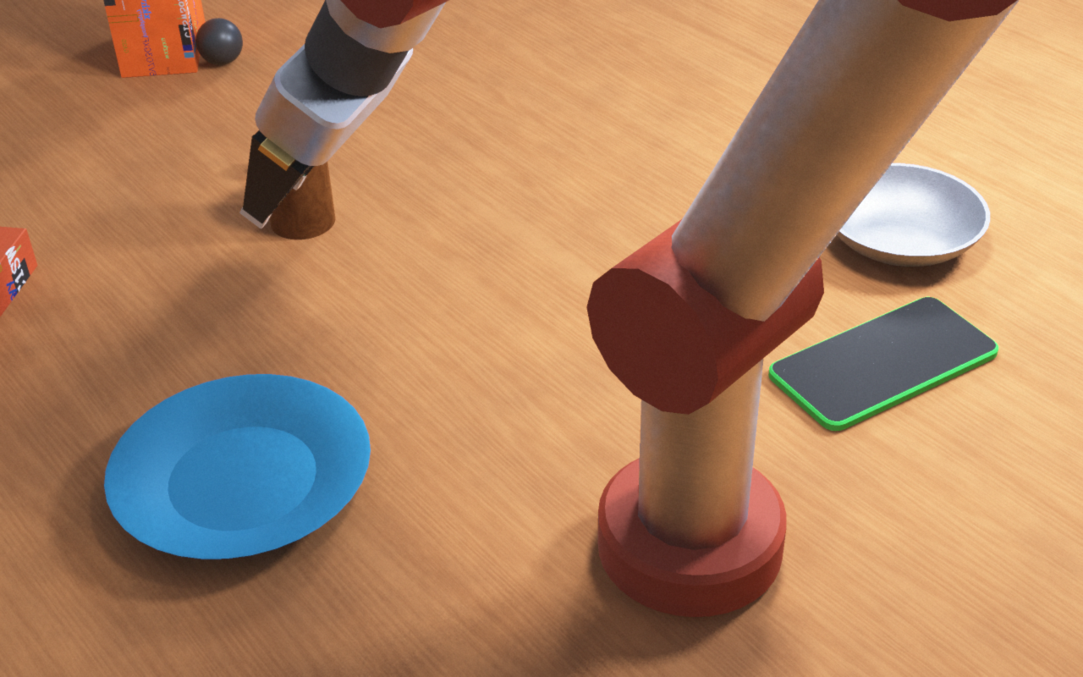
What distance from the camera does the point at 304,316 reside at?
1030mm

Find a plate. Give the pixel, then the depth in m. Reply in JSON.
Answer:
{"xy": [237, 466], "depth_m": 0.906}

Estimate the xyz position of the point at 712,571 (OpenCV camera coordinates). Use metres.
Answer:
(0.095, 0.130, 0.789)

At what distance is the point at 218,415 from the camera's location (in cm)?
93.6

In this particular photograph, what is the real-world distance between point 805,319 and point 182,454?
418 millimetres

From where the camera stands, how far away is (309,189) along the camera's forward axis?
1080mm

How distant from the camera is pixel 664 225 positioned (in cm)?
111.0

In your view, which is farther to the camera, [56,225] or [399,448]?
[56,225]

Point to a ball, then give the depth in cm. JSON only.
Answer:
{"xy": [219, 41], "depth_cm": 129.7}

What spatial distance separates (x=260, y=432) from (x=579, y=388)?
0.215 m

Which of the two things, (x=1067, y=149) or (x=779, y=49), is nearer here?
(x=1067, y=149)

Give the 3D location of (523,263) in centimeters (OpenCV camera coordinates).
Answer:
(-1.4, -5.7, 107.5)

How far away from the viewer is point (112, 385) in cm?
97.6

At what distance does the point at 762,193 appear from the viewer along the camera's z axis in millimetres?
620

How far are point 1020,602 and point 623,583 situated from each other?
227 mm

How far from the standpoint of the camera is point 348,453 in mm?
899

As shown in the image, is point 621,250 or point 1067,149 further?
point 1067,149

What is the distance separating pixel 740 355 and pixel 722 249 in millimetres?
62

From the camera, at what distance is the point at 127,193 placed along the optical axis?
3.812 feet
